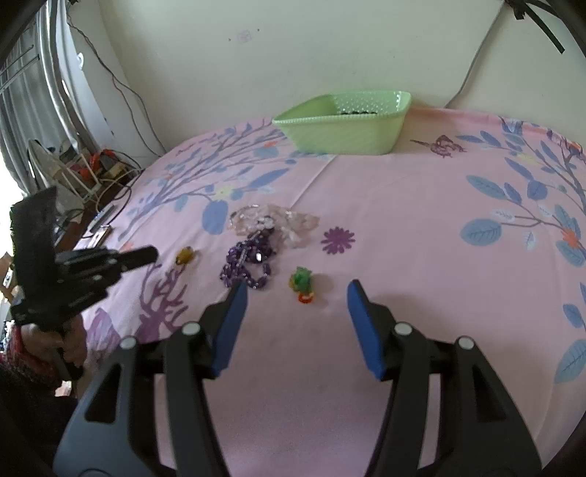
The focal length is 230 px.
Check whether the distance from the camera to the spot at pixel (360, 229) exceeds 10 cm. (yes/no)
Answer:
yes
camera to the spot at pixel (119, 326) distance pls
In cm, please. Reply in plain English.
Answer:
Measured from the camera, the spot at pixel (119, 326) is 16.5 cm away.
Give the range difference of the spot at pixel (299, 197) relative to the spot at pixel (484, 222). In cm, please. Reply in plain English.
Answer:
Along the viewing axis, the spot at pixel (299, 197) lies beyond the spot at pixel (484, 222) by 8.7 cm.
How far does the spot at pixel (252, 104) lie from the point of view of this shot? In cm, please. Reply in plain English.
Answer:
The spot at pixel (252, 104) sits 45.1 cm from the camera.
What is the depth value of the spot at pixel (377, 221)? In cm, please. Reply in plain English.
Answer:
Seen from the camera, the spot at pixel (377, 221) lies at a depth of 16.8 cm.
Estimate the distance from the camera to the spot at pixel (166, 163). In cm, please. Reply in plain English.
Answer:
The spot at pixel (166, 163) has a depth from the camera of 52.0 cm.
